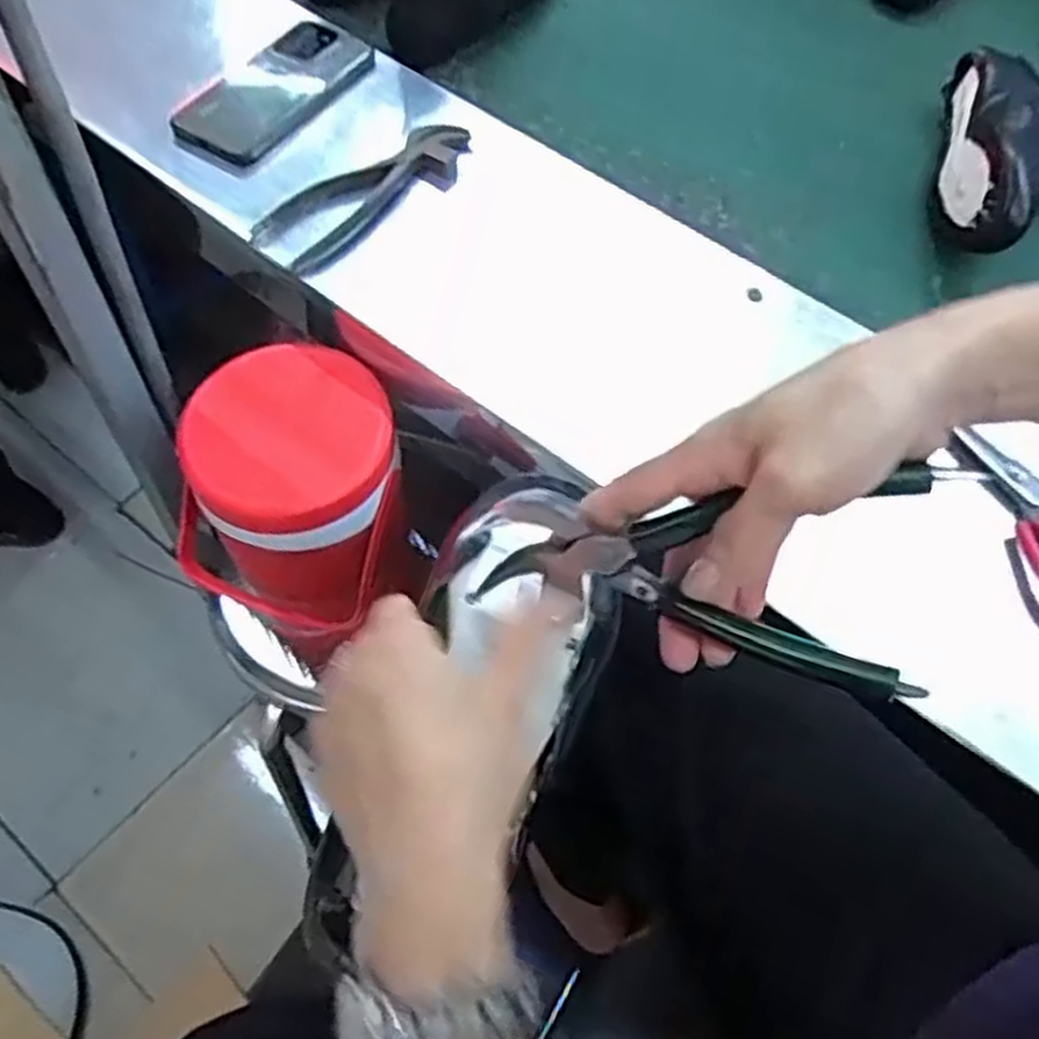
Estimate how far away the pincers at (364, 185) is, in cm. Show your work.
Edges: (256, 249), (448, 125)
Physical size parallel to the image plane ≈ 17.2 cm
Size in pixels = √((448 - 256)² + (249 - 125)²) = 229 px
Focal length ≈ 900 px
Distance from the camera = focal length · physical size / size in pixels = 900 · 17.2 / 229 = 67.6 cm
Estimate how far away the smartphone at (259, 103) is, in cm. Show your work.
Edges: (196, 148), (353, 37)
Physical size parallel to the image plane ≈ 15.6 cm
Size in pixels = √((353 - 196)² + (148 - 37)²) = 192 px
Distance from the camera = focal length · physical size / size in pixels = 900 · 15.6 / 192 = 73.1 cm
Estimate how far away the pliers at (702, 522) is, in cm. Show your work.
Edges: (477, 585), (926, 692)
Physical size parallel to the image plane ≈ 18.4 cm
Size in pixels = √((926 - 477)² + (692 - 585)²) = 462 px
Distance from the camera = focal length · physical size / size in pixels = 900 · 18.4 / 462 = 35.8 cm
